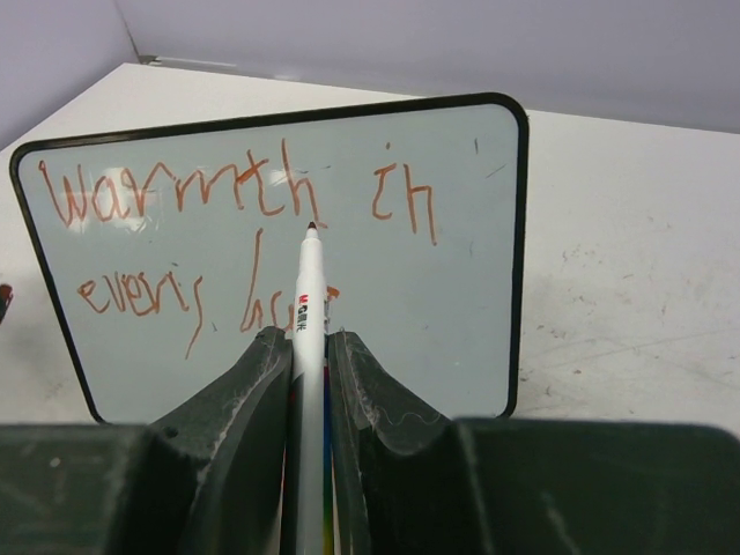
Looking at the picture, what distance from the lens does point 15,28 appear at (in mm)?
674

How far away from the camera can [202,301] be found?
0.308m

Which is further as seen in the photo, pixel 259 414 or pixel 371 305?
pixel 371 305

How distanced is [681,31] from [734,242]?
259 mm

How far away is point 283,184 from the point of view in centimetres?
27.9

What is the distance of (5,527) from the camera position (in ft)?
0.085

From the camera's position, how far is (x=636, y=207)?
19.88 inches

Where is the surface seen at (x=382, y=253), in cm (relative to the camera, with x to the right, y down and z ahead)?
(0.6, -1.4, 29.3)

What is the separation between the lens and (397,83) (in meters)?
0.740

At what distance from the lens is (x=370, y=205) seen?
28.2cm

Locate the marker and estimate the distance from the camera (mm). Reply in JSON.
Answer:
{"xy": [309, 301], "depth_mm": 146}

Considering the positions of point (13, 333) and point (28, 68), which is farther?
point (28, 68)

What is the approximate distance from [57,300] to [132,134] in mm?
127

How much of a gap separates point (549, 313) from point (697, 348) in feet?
0.341

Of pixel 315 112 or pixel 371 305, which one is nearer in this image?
pixel 315 112

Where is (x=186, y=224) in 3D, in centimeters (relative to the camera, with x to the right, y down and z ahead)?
(-10.9, -3.1, 28.9)

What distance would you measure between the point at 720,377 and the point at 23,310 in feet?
1.951

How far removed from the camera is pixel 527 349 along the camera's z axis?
1.319 ft
